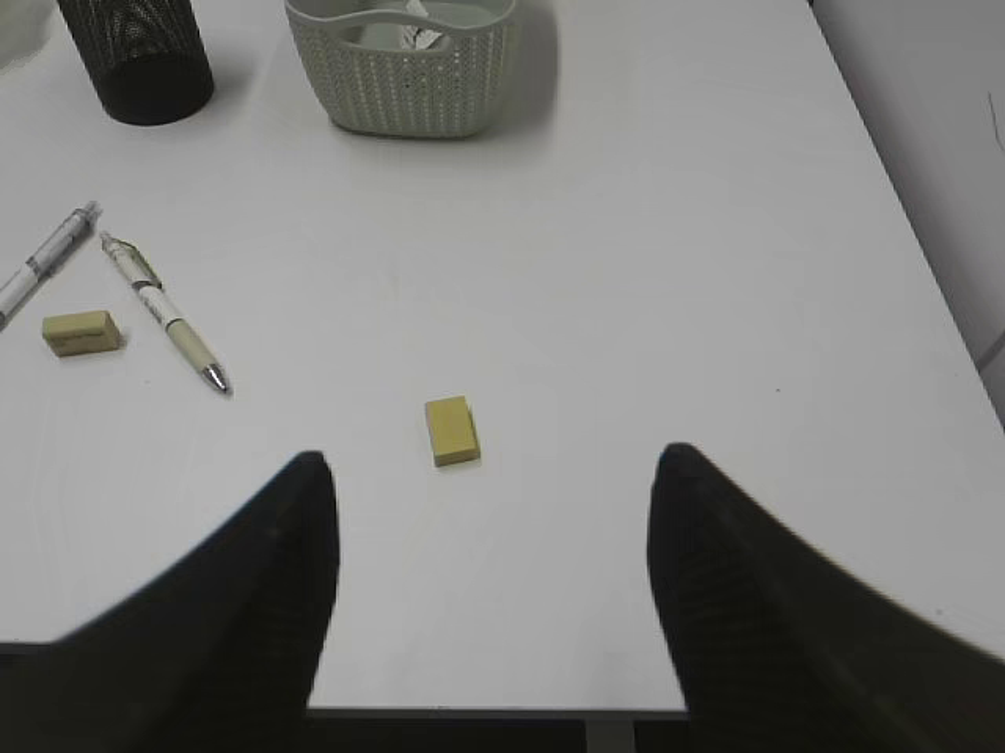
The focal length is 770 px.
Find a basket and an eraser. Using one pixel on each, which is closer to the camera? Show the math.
Basket: at (379, 87), depth: about 49.0 cm
Eraser: at (448, 416), depth: about 38.2 cm
Comparison: 38.2 < 49.0
Closer: eraser
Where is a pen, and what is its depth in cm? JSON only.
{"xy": [134, 267], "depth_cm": 44.3}
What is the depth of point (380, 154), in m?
0.52
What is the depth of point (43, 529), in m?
0.35
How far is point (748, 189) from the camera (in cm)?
50.5
